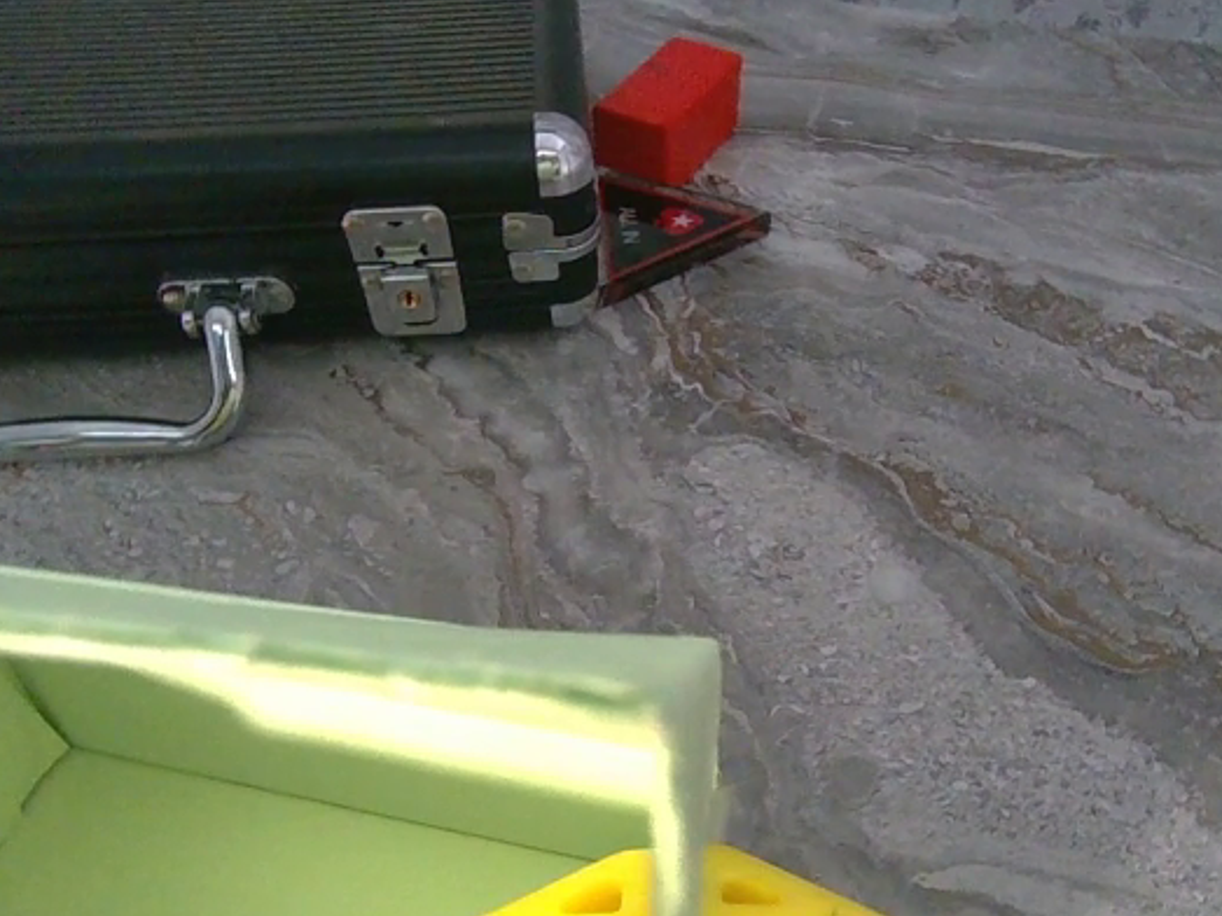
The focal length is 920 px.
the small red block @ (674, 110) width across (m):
0.040
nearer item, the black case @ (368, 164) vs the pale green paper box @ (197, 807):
pale green paper box
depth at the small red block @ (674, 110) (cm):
30.9
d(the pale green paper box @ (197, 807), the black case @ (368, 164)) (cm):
15.8
